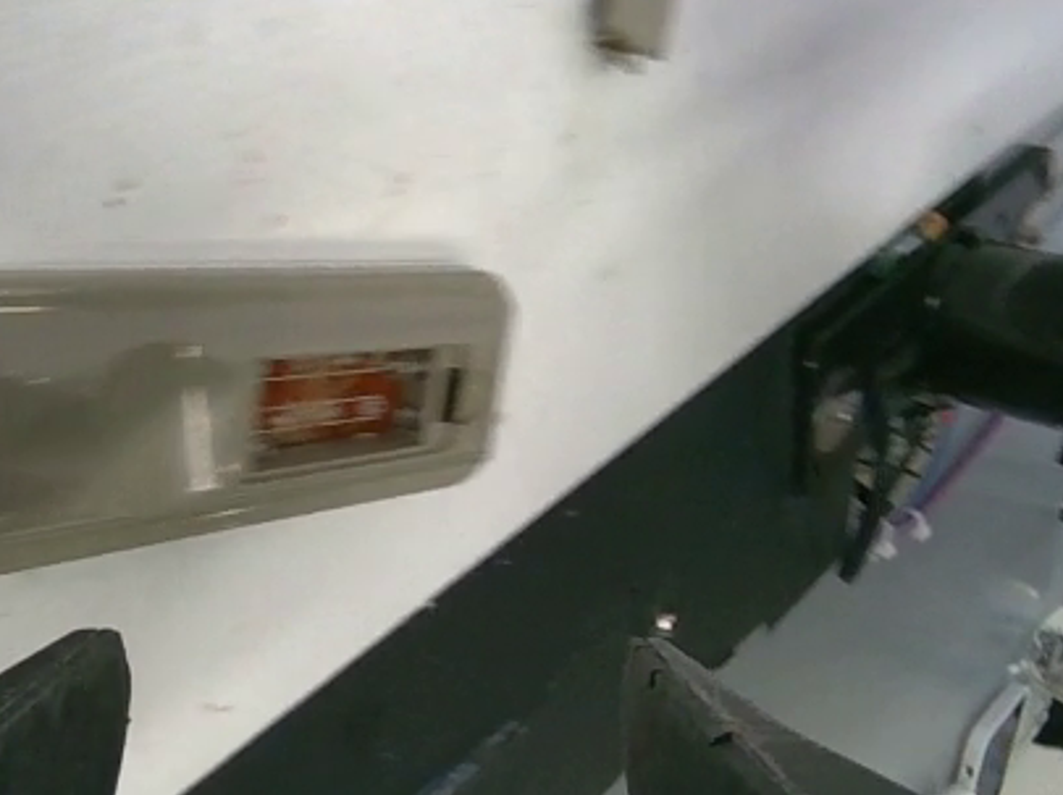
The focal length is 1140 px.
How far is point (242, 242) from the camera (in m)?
0.216
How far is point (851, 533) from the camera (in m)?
0.482
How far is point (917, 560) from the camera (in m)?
0.557
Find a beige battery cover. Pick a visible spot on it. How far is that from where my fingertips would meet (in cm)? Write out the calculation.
Where the fingertips would meet: at (371, 655), depth ≈ 14.9 cm
Beige battery cover: at (143, 405), depth ≈ 18.7 cm
Forward = object depth − fingertip depth = 18.7 − 14.9 = 3.8 cm
Right of the fingertips ≈ -3.9 cm
Down from the fingertips ≈ -3.7 cm
Total distance = √(forward² + right² + down²) = √(3.8² + (-3.9)² + (-3.7)²) = 6.6 cm
